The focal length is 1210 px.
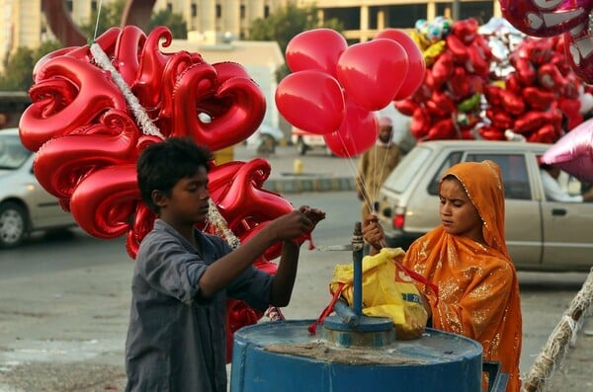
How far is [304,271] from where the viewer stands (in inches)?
518

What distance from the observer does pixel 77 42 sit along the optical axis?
45.1ft

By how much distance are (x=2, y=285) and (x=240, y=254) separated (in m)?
9.04

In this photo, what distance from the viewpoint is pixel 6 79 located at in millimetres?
59281

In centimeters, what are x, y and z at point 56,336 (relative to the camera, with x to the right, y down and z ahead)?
(-181, 106, 916)

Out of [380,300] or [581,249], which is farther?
[581,249]

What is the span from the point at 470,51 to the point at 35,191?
5911 mm

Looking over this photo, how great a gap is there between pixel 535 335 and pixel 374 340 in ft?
21.0

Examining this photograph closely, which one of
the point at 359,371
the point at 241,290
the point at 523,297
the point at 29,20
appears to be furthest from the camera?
the point at 29,20

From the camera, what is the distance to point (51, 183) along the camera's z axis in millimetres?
4703

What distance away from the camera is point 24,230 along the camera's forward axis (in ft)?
49.9

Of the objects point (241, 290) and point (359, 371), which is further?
point (241, 290)

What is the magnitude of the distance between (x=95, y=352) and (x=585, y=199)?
5.47 m

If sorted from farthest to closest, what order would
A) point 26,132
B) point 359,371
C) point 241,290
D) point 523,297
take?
point 523,297, point 26,132, point 241,290, point 359,371

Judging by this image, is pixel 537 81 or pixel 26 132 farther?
pixel 537 81

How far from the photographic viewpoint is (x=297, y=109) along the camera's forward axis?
5.19m

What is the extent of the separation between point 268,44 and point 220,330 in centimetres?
6670

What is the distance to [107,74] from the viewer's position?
15.8 feet

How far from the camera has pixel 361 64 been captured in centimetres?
525

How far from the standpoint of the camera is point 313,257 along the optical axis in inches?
572

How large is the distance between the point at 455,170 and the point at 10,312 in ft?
22.0

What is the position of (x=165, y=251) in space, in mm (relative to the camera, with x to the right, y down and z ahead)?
(-366, 155, 3391)

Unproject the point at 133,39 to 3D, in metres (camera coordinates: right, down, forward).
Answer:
(-0.67, -0.64, 4.98)
